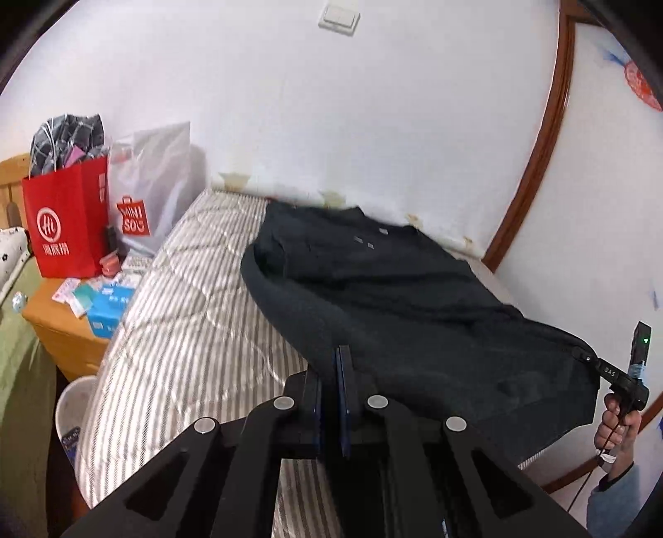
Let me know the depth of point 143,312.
~23.4 centimeters
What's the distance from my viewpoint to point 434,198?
~64.4 centimeters
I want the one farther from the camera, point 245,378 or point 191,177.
point 191,177
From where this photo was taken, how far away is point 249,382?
~22.1 centimeters
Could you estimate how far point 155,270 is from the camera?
~29.0 centimeters
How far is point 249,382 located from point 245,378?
~0.5 centimeters
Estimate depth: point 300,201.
~59.6 centimeters
